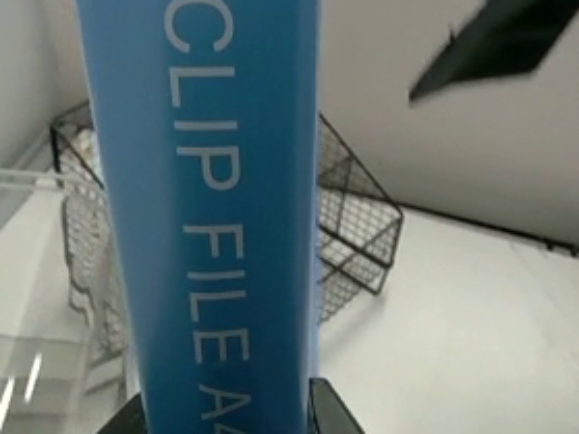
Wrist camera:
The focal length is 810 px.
[request] Which one is more distant from the lens: the point at (343,273) or the point at (38,287)?
[A] the point at (38,287)
[B] the point at (343,273)
[reply] B
[request] Which object lies further away from the lens, the point at (138,34) or the point at (349,206)?
[A] the point at (138,34)
[B] the point at (349,206)
[reply] B
[request] depth from camera for the point at (272,133)
[A] 0.084 m
[B] 0.156 m
[reply] A
[request] Which has the lower depth value, the point at (561,98) or the point at (57,61)?
[A] the point at (561,98)
[B] the point at (57,61)
[reply] A
